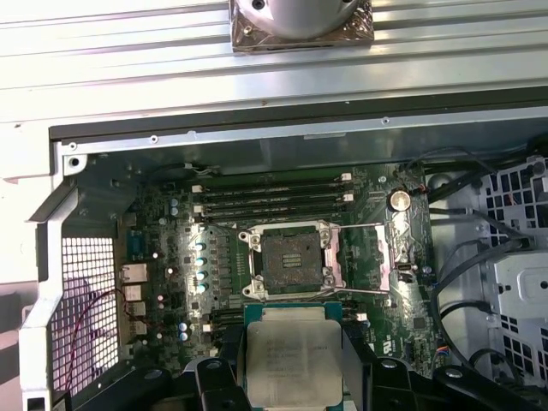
Q: i need the depth for the point at column 389, row 333
(in centimetres)
A: ~33.5 centimeters.
Q: camera to the point at column 231, row 181 distance pls
(in centimetres)
A: ~34.9 centimeters.
Q: Guess how far the point at column 31, row 224 is from the lens. (in centimetres)
A: ~21.0 centimeters.
Q: How far is the point at column 547, row 340 from me, looking through this camera? (in centimetres)
A: ~28.1 centimeters.
